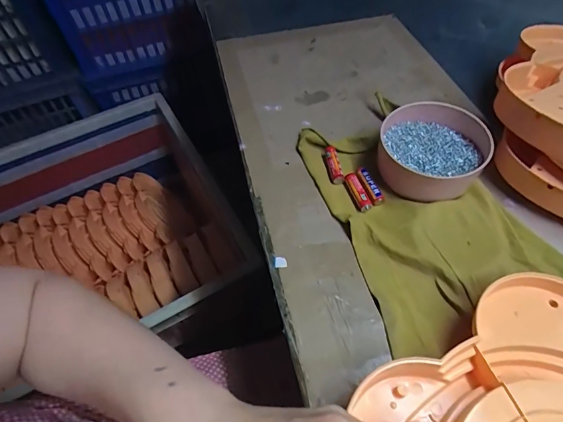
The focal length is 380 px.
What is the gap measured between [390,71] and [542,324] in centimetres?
38.7

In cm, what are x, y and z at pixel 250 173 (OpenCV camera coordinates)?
(-3.6, -4.4, 44.3)

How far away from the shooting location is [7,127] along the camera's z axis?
1110 millimetres

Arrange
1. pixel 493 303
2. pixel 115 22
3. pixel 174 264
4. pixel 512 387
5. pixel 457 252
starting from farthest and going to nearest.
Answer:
pixel 115 22, pixel 174 264, pixel 457 252, pixel 493 303, pixel 512 387

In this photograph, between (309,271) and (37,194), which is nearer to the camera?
(309,271)

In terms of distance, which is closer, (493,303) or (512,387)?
(512,387)

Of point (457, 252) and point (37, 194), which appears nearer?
point (457, 252)

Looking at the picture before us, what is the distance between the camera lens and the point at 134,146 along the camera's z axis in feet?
3.50

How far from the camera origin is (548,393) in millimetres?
265

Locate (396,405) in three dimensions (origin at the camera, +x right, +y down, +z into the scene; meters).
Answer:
(0.087, 0.146, 0.283)

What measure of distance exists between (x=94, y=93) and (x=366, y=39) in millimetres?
834

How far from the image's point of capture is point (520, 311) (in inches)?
12.15

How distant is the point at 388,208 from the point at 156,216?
2.599ft

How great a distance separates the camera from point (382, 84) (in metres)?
0.54

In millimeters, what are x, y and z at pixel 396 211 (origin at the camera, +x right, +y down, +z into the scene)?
(120, 0, 395)

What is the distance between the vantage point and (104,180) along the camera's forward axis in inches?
42.70

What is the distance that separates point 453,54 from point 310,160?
12.69 inches

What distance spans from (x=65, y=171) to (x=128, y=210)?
0.21 meters

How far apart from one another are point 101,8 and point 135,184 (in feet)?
1.52

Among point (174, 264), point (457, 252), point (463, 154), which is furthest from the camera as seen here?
point (174, 264)

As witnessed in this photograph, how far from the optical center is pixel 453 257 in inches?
13.83

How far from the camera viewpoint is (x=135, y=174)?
3.653ft

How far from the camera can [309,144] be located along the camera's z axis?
1.493 feet
